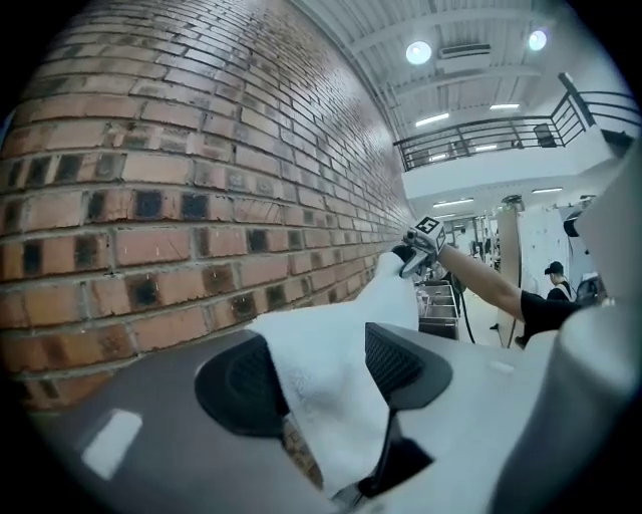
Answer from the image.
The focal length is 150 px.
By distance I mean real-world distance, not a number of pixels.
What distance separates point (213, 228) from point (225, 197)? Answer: ~0.061 m
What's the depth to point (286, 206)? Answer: ~0.339 m
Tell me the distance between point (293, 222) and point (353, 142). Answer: ~0.738 m
